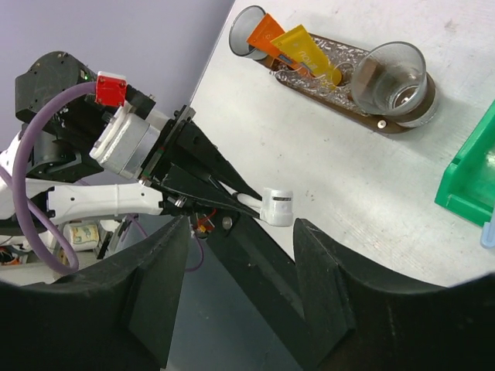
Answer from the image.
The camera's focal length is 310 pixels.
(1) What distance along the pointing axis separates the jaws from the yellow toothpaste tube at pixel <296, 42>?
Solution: 0.310 m
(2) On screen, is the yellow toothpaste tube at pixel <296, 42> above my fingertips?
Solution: yes
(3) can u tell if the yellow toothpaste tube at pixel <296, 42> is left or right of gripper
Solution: right
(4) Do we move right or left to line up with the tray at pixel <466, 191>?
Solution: right
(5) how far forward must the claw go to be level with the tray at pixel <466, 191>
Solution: 0.165 m
